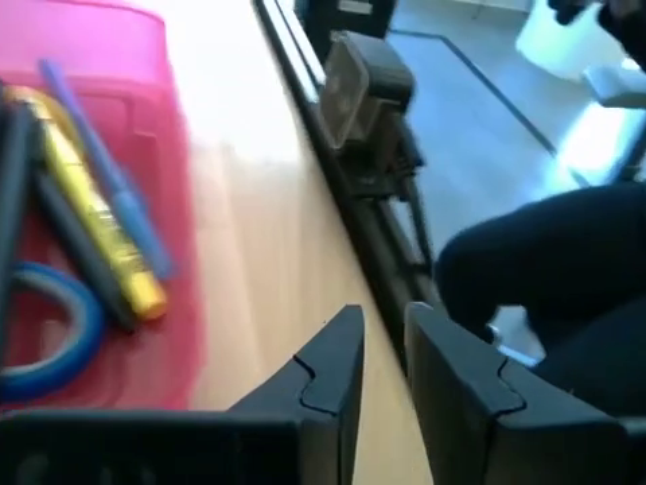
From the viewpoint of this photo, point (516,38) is 2975 mm away.
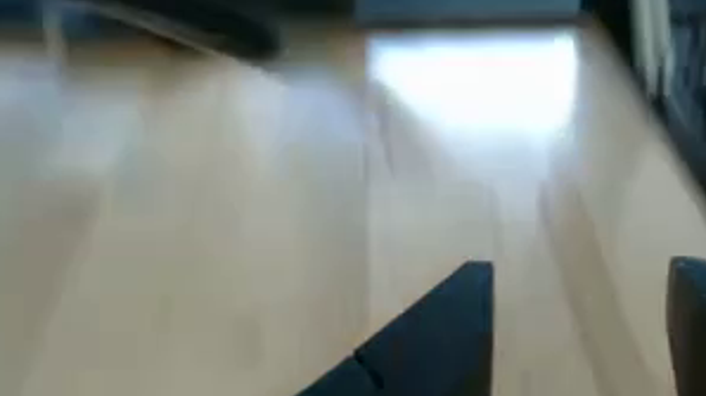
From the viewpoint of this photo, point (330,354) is 345 mm away.
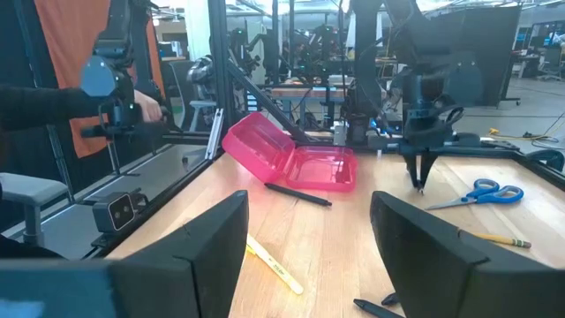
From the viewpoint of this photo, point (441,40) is 471 mm away.
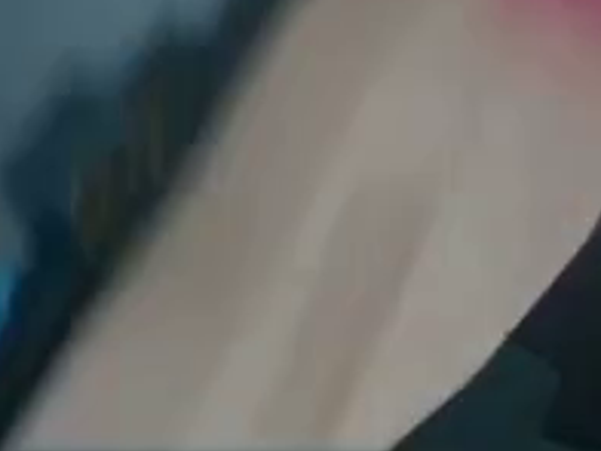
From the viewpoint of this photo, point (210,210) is 393 mm away.
